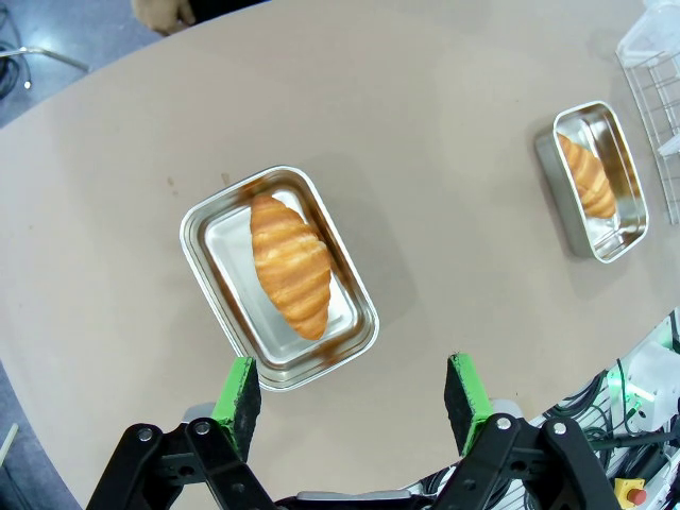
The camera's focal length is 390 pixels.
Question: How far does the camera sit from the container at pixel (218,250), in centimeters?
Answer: 37.1

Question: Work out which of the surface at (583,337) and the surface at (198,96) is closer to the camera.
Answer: surface at (198,96)

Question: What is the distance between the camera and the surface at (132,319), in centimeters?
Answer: 36.1

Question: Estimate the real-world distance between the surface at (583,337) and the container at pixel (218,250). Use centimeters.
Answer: 46.3

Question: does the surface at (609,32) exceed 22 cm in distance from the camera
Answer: Yes

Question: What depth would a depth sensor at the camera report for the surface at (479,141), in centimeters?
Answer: 40.2

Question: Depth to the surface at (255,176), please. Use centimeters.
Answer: 33.1

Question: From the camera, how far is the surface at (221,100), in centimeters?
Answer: 36.4

